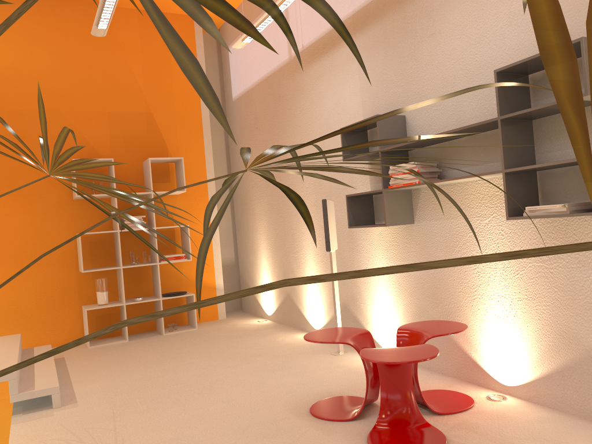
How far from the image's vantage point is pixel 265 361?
4289 mm

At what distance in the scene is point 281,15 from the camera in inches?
36.2

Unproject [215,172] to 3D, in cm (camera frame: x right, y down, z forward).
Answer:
(-111, -68, 704)

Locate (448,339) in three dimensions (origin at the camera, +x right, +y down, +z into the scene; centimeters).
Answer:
(104, 80, 349)

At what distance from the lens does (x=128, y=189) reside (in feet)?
19.8

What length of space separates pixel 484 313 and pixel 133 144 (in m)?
4.48

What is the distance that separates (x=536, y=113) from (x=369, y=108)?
1664mm

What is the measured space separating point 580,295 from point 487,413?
2.67 ft

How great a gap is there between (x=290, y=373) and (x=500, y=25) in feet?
9.03

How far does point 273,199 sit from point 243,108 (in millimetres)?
1356

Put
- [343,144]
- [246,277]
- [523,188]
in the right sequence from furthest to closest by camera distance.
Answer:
[246,277] → [343,144] → [523,188]

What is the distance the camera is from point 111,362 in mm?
4688

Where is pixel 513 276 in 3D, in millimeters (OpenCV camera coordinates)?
(1261, 314, 2979)

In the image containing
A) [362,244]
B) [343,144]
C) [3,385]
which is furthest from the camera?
[3,385]

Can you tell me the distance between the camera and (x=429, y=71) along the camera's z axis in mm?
3459

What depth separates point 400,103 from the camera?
3.75m

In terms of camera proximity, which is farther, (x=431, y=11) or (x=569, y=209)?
(x=431, y=11)

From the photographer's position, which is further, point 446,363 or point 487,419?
point 446,363

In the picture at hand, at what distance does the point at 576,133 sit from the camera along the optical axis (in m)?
0.37

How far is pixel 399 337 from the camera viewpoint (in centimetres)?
305

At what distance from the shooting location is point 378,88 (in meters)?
3.96

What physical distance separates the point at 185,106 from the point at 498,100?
14.8 feet
